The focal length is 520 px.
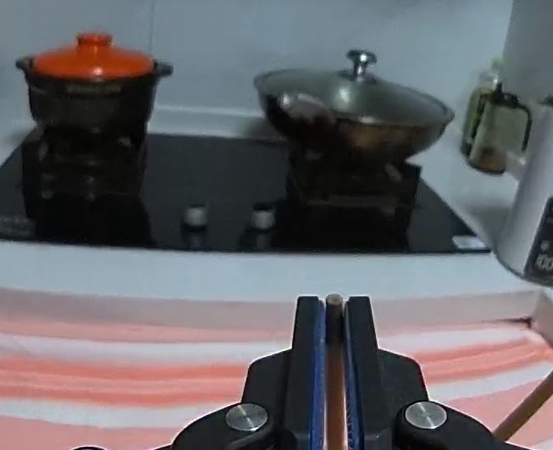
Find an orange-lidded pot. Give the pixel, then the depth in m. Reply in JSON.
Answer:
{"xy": [92, 86], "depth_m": 0.668}

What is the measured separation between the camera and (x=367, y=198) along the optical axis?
2.656 feet

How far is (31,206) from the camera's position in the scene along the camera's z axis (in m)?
0.674

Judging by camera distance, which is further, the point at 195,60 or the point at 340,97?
the point at 195,60

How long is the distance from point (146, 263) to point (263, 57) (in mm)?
586

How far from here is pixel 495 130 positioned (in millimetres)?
1032

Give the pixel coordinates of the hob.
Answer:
(215, 204)

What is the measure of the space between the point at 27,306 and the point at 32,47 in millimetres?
642

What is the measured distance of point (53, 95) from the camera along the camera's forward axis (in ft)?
2.206

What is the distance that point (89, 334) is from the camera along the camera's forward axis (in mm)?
516

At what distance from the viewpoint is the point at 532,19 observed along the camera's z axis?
961 mm

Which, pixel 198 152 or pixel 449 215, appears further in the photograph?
pixel 198 152

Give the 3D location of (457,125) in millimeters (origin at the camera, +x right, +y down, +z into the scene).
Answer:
(424, -232, 1160)

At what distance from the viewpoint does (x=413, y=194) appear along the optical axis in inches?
32.33

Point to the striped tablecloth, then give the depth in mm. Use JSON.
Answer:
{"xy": [12, 408], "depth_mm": 436}

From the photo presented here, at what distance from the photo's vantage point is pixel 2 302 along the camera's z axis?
516 millimetres

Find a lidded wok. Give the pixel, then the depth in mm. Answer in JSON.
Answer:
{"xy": [355, 111], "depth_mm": 708}

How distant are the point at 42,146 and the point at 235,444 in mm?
749

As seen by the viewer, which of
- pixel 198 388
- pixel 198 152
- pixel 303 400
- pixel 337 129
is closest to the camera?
pixel 303 400

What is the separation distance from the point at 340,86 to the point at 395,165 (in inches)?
5.91

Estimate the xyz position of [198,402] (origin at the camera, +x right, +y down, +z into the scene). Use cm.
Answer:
(-7.8, 17.3, 48.9)
